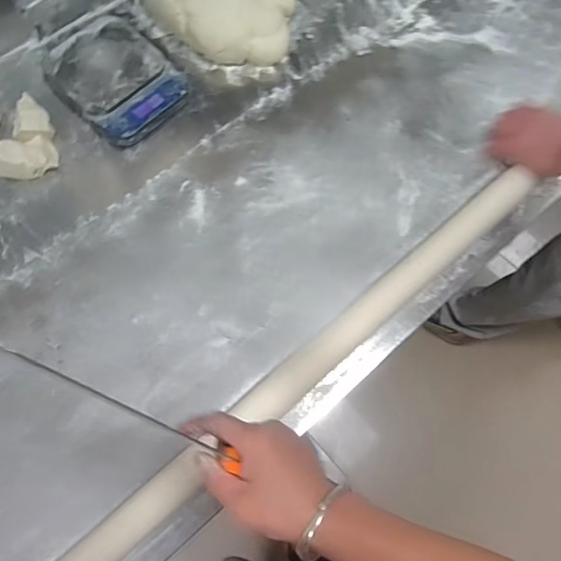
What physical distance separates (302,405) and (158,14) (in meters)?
0.66

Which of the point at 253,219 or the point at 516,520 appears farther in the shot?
the point at 516,520

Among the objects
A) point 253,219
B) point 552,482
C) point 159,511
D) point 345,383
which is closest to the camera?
point 159,511

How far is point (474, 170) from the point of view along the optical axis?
73.2 centimetres

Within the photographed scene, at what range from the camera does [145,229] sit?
68.0cm

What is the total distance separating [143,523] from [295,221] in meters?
0.43

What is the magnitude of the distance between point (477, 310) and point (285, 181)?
0.72 m

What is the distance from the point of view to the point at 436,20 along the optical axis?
84.2cm

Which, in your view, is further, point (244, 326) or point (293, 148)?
point (293, 148)

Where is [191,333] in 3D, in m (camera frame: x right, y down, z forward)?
(-0.119, 0.071, 0.636)

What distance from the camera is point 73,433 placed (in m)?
0.58

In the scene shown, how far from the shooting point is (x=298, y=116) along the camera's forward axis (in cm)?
75.4

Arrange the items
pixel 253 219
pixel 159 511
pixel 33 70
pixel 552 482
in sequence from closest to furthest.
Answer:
pixel 159 511
pixel 253 219
pixel 33 70
pixel 552 482

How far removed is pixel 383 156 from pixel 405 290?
22.1 cm

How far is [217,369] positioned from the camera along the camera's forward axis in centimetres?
61.9

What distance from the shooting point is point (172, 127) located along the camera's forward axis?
0.74 metres

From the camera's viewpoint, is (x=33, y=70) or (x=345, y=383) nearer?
(x=345, y=383)

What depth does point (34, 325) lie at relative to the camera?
62.8 centimetres

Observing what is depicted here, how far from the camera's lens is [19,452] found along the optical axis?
0.56m

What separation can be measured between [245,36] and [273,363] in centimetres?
51.6

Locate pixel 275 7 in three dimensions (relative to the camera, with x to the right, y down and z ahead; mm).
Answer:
(-9, -436, 765)

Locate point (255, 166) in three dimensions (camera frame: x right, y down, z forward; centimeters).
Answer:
(-3.8, -17.1, 71.8)

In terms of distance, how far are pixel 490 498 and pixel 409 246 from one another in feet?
3.61
